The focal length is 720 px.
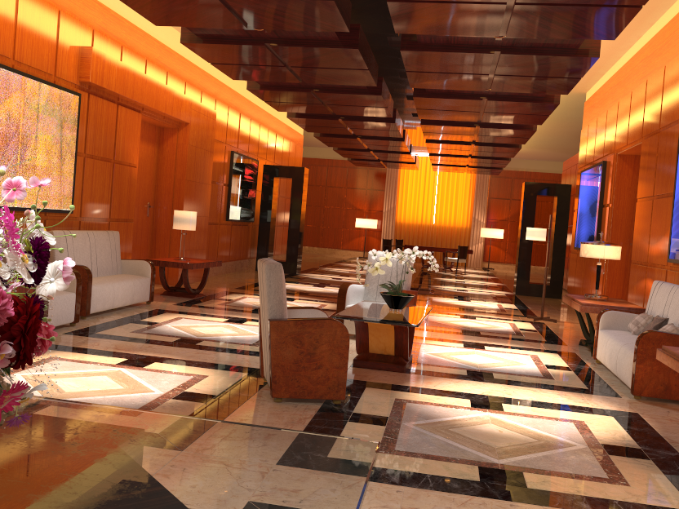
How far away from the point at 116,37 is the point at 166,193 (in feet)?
10.3

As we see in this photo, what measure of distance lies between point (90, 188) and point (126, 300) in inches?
63.2

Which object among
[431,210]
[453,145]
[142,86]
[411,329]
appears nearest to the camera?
[411,329]

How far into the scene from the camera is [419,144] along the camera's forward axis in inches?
976

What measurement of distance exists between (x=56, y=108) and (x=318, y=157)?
2049cm

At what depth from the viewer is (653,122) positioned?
898cm

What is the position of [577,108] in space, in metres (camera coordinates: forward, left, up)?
(15.86, -5.18, 3.20)

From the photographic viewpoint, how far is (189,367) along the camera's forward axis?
5.88 meters

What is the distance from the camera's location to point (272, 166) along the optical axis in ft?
55.0

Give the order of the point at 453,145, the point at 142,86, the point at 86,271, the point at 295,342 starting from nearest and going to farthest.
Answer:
1. the point at 295,342
2. the point at 86,271
3. the point at 142,86
4. the point at 453,145

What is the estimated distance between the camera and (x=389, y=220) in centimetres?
2783

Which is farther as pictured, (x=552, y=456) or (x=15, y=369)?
(x=552, y=456)

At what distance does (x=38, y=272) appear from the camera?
3.91ft

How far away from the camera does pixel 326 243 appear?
2837 cm

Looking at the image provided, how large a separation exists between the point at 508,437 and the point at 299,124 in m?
11.4

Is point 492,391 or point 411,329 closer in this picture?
point 492,391

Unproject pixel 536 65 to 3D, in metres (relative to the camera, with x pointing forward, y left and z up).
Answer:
(8.46, -2.30, 2.20)

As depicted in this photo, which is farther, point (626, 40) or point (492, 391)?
point (626, 40)

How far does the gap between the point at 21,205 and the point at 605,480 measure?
6303 mm

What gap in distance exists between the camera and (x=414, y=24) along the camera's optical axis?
713 cm

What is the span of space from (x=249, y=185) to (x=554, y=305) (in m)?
6.99

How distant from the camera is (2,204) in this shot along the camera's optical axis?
7.28 metres

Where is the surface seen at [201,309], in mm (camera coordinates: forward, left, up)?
(9428, 1801, -720)
